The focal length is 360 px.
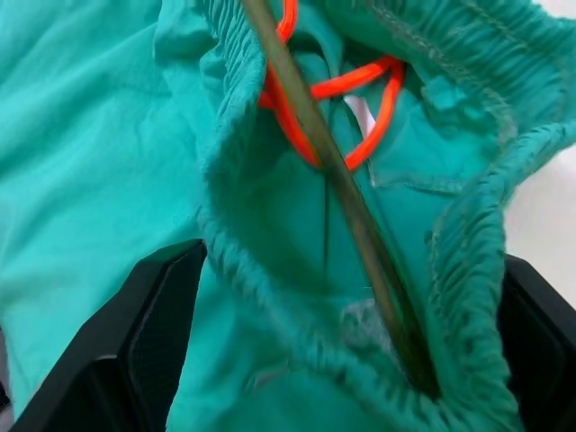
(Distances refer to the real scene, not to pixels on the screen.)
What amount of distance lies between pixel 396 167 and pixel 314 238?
37mm

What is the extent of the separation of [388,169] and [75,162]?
115 millimetres

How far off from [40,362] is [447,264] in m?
0.133

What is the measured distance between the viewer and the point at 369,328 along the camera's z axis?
0.106 metres

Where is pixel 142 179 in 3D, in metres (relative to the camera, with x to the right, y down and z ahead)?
(-0.053, -0.014, 0.132)

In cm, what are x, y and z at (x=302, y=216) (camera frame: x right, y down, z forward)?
(0.6, 0.0, 12.1)

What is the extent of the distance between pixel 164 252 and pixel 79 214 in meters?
0.070

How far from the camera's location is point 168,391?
2.91 inches

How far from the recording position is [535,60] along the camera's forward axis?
8.7cm

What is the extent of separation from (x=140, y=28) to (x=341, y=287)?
0.131 m

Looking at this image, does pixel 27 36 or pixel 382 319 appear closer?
pixel 382 319

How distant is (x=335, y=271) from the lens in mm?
117

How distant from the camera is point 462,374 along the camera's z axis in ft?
0.239

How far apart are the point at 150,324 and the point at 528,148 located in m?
0.086

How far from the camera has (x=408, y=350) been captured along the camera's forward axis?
96 millimetres

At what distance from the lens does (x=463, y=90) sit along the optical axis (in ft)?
0.355

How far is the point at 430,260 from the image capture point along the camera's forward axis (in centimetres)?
8.3

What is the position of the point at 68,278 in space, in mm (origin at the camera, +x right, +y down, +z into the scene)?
(-77, 22, 126)

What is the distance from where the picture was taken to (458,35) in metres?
0.097
